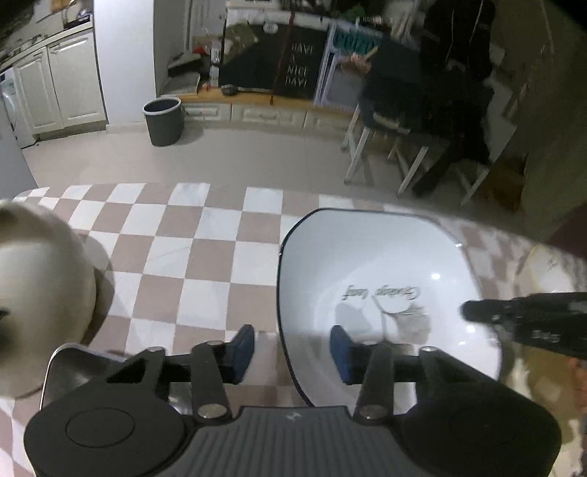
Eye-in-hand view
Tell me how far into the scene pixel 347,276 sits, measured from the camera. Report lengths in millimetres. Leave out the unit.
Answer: 198
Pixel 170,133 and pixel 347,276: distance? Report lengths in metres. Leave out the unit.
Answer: 1.693
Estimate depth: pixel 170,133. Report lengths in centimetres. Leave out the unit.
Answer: 143.2
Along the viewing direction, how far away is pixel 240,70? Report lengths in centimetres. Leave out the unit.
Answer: 135.6
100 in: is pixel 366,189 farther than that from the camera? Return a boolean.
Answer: False
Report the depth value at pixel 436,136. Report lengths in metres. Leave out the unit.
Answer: 1.265
